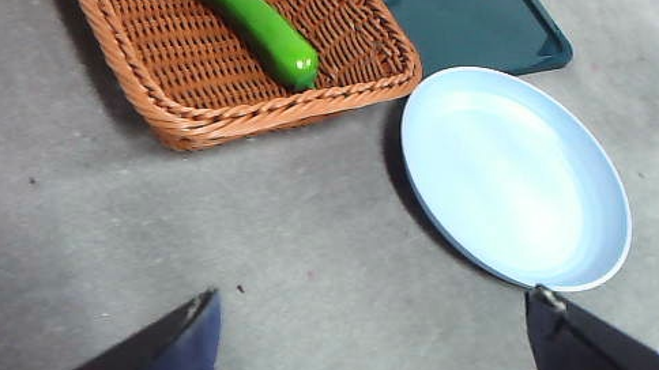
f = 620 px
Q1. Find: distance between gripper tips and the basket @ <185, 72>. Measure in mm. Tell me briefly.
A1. The basket @ <185, 72> lies roughly 303 millimetres from the fingertips.

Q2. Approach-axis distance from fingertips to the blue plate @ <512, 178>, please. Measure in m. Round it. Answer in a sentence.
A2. The along-axis distance from the fingertips to the blue plate @ <512, 178> works out to 0.34 metres.

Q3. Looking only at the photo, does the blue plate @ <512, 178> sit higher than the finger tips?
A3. Yes.

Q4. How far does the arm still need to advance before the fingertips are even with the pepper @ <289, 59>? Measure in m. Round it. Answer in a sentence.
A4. Only counting the approach direction, the pepper @ <289, 59> is forward of the fingertip plane by 0.29 metres.

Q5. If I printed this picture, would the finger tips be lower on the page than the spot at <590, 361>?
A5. No.

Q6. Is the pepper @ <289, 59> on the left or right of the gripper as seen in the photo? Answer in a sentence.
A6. Compared with the jaws, the pepper @ <289, 59> is off to the left.

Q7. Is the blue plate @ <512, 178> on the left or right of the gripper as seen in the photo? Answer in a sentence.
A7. Relative to the end effector, the blue plate @ <512, 178> falls on the right.

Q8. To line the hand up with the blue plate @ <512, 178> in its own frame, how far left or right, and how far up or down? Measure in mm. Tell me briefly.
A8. You'd move 107 millimetres right and 95 millimetres down.

